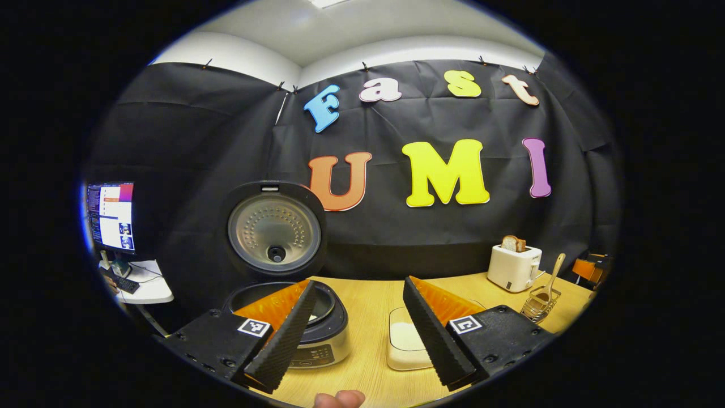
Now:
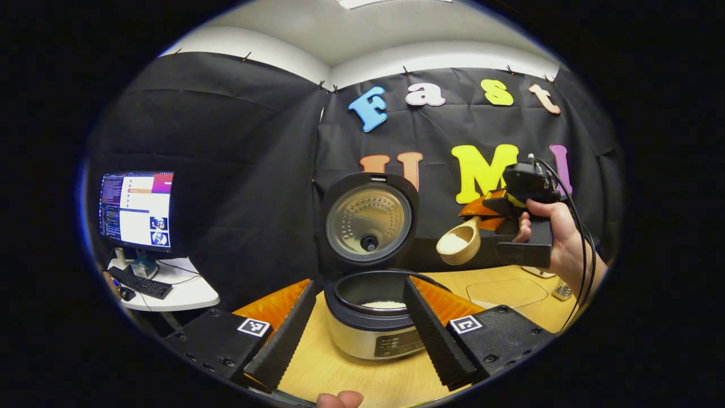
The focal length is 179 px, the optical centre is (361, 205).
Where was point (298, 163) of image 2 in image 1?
[250, 167]
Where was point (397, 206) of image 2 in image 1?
[300, 216]
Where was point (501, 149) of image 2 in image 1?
[461, 145]
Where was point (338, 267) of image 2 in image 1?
[253, 276]
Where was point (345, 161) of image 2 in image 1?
[294, 164]
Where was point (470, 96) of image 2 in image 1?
[431, 89]
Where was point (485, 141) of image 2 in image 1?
[442, 137]
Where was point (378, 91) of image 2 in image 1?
[333, 89]
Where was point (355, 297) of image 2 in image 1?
hidden
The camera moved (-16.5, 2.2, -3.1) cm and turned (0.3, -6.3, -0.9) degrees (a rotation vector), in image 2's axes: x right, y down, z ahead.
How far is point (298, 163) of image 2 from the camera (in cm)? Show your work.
In image 1: (250, 167)
Lens distortion: too large to triangulate
Estimated depth ~ 96.0 cm
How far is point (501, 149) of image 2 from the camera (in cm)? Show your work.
In image 1: (461, 145)
Lens distortion: too large to triangulate
Estimated depth ~ 60.2 cm
